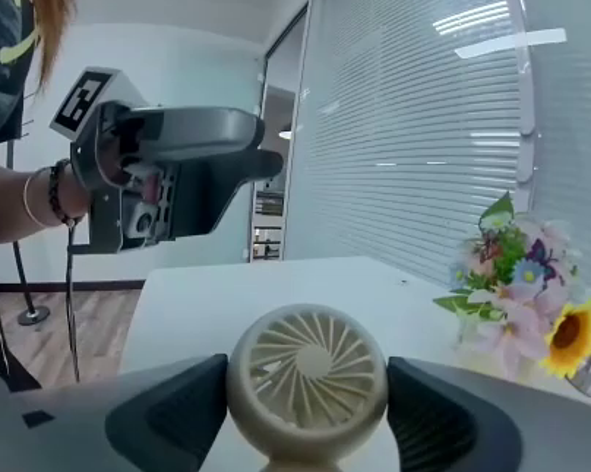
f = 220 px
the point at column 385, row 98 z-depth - 64.7 cm
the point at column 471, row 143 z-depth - 41.3 cm
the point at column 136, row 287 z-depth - 183.9 cm
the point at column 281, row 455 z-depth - 5.6 cm
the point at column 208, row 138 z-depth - 11.8 cm
